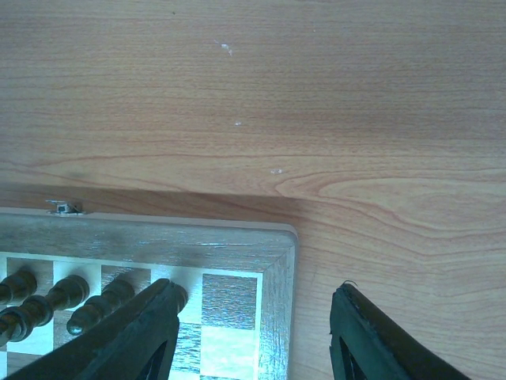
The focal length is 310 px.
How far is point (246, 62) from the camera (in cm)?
18.9
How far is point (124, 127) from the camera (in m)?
0.20
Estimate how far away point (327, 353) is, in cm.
19.5
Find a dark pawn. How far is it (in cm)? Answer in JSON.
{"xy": [116, 293], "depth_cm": 16.8}
